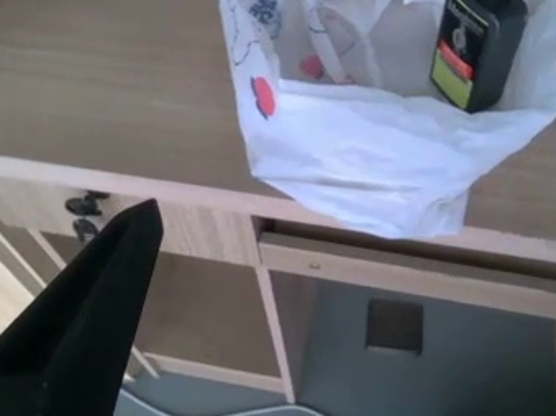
| viewer distance to the point at (74, 85) | 52.3 centimetres |
| estimated depth of the point at (478, 118) | 38.6 centimetres |
| the point at (294, 253) observed depth | 52.5 centimetres |
| 3D distance between the point at (91, 123) and the point at (397, 341) | 79.6 centimetres |
| farthest of the point at (515, 187) and the point at (91, 123) | the point at (91, 123) |
| shallower of the point at (397, 341) and the point at (294, 341) | the point at (294, 341) |
